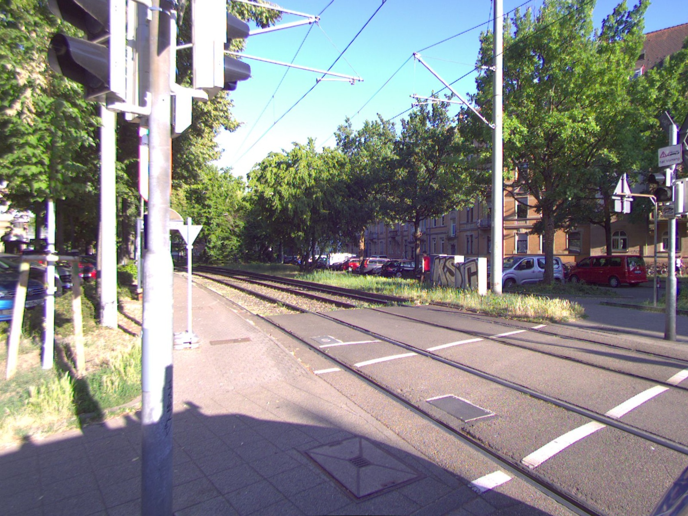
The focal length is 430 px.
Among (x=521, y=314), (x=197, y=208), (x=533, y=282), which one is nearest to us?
(x=521, y=314)

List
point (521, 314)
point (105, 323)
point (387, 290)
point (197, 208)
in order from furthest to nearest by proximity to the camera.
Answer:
point (197, 208) → point (387, 290) → point (521, 314) → point (105, 323)

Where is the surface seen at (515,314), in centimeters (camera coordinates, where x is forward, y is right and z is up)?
(1002, 408, -130)

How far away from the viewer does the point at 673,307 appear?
1166 cm

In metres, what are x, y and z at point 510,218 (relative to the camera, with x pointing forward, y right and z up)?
(45.26, 17.89, 4.09)

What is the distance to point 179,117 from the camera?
2.41 m

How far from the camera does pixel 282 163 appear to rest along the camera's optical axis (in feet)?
100.0

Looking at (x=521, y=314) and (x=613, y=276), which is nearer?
(x=521, y=314)

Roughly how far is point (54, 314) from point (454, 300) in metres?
9.64

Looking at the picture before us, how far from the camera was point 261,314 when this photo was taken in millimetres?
11187

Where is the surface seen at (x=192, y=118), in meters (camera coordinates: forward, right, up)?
(2.45, -0.86, 0.76)

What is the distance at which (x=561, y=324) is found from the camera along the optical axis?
884 cm

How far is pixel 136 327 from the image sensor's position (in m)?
8.71

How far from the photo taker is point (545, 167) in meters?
18.0

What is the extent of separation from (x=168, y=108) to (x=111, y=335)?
6525 mm

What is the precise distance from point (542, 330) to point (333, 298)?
922 cm

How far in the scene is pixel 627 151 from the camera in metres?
14.4

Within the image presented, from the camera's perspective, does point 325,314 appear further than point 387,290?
No

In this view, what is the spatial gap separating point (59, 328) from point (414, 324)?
648 centimetres

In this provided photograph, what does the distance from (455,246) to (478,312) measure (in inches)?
1750

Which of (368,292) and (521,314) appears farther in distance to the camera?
(368,292)

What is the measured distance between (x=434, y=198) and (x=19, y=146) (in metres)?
23.1

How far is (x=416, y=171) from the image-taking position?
27.2m
